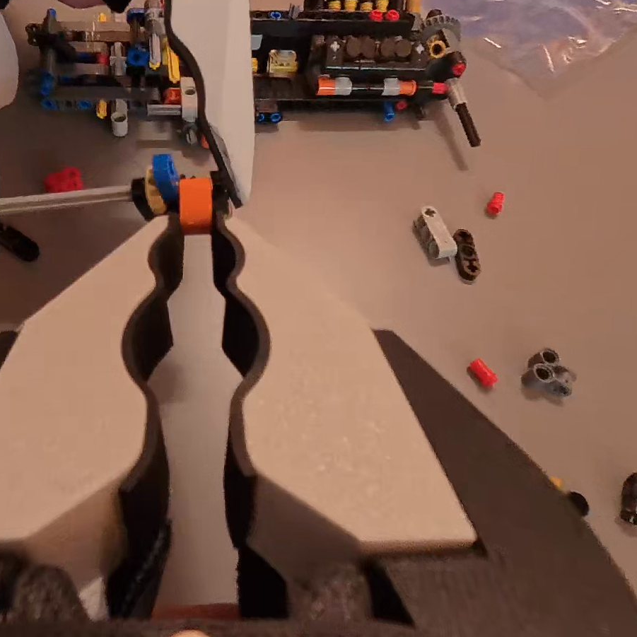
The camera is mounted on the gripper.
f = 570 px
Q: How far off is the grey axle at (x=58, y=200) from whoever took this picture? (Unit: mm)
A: Roughly 140 mm.
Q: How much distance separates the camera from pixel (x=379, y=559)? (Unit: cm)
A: About 6.8 cm from the camera.
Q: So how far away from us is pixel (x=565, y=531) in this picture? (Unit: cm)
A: It's roughly 7.5 cm from the lens.
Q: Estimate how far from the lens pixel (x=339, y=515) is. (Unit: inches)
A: Estimated at 2.8 in.
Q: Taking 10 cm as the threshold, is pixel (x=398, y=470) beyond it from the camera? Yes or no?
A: No.
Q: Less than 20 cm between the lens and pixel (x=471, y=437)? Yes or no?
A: Yes.
